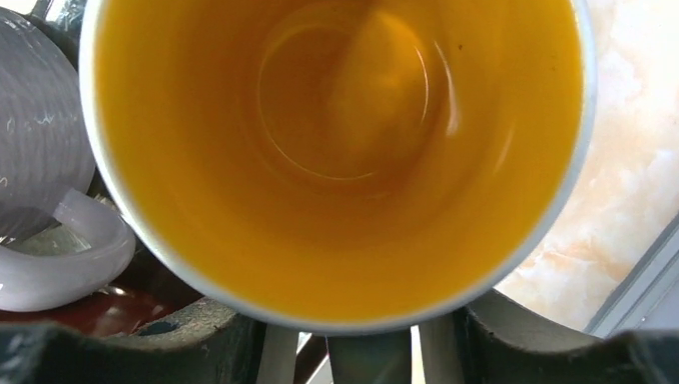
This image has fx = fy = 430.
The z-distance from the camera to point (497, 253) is 72 mm.
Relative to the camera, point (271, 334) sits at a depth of 91 mm.
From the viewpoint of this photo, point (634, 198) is 198 mm away.
